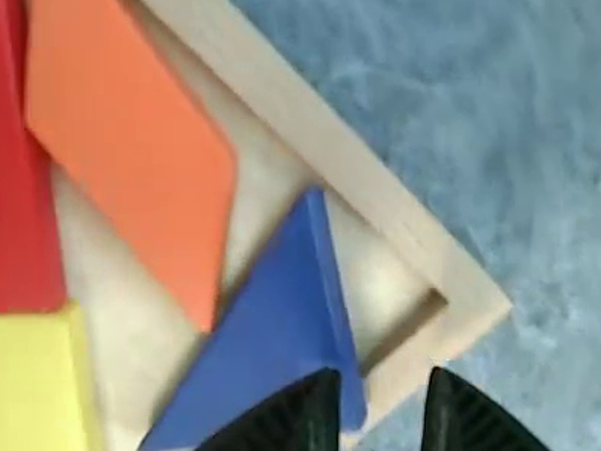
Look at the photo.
| the spot at pixel x=272, y=242 depth (from camera) | 13.3cm |
| the spot at pixel x=88, y=243 depth (from camera) | 13.8cm |
| the spot at pixel x=399, y=128 depth (from camera) | 12.9cm |
| the spot at pixel x=556, y=334 depth (from camera) | 14.0cm |
| the spot at pixel x=577, y=6 depth (from camera) | 12.2cm |
| the spot at pixel x=428, y=217 depth (from camera) | 12.8cm |
| the spot at pixel x=399, y=128 distance from the spot at pixel x=88, y=243 | 6.4cm |
